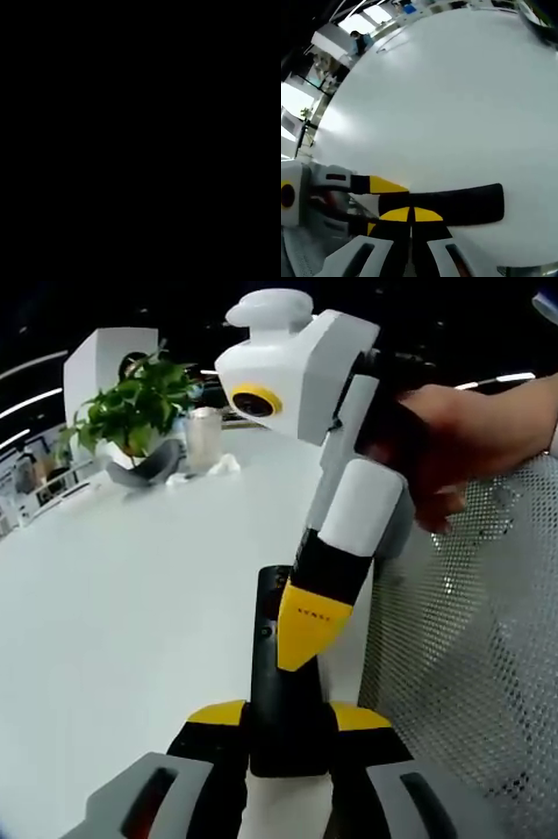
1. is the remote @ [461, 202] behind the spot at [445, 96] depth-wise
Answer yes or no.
No
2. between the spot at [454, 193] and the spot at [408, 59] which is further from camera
The spot at [408, 59]
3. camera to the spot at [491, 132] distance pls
127 millimeters
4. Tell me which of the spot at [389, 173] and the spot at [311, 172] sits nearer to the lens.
The spot at [311, 172]
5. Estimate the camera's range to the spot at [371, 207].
165 millimeters
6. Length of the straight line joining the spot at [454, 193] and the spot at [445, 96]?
139 millimeters
